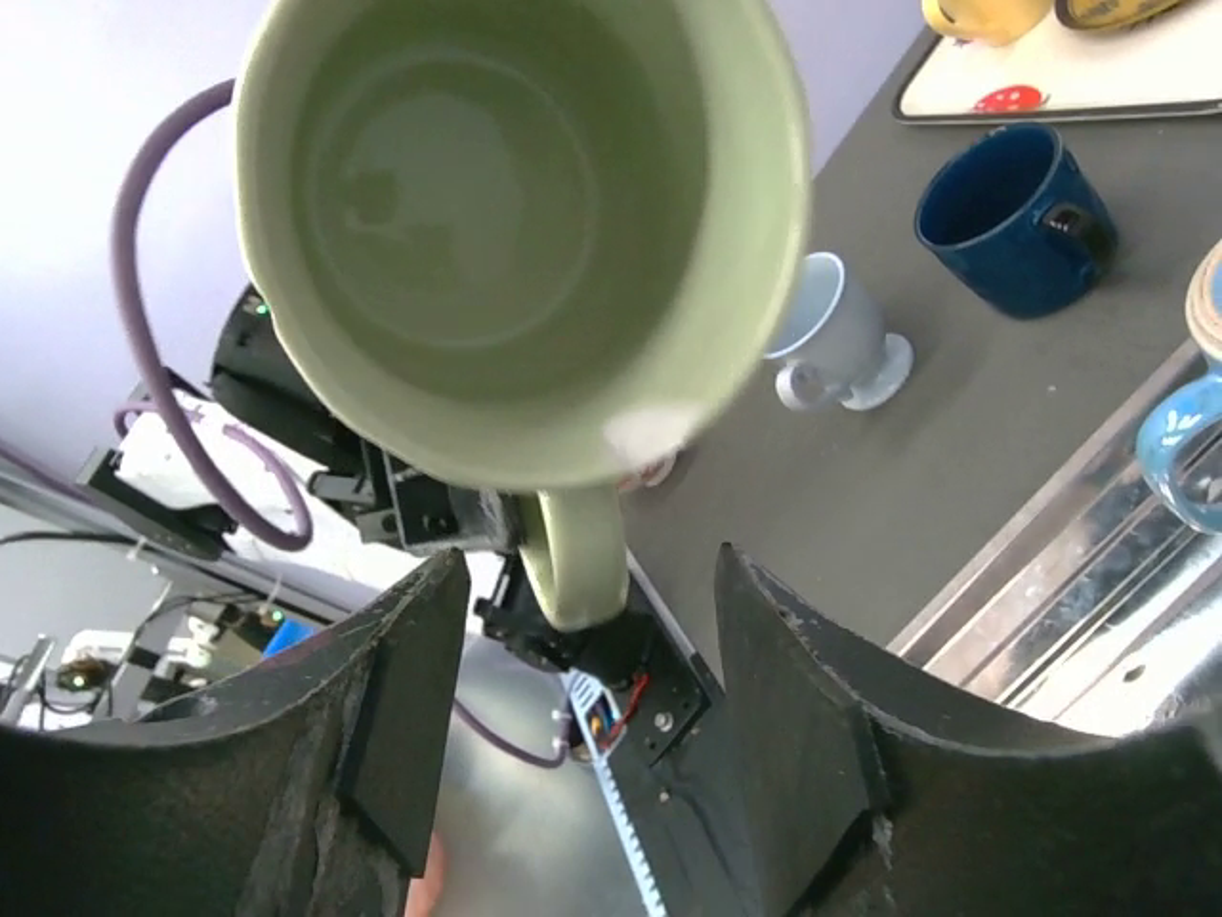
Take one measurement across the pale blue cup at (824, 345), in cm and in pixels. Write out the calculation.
Physical size ~ 8.8 cm
Edge pixels: (776, 386), (875, 305)
Apparent size = sqrt((875 - 776)**2 + (386 - 305)**2) = 128 px
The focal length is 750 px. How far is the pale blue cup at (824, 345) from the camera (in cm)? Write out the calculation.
Distance = focal length * physical size / apparent size = 750 * 8.8 / 128 = 51.6 cm
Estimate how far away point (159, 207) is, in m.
0.640
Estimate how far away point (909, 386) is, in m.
0.532
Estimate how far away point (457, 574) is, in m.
0.139
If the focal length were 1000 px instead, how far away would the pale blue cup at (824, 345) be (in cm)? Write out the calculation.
Distance = focal length * physical size / apparent size = 1000 * 8.8 / 128 = 68.8 cm
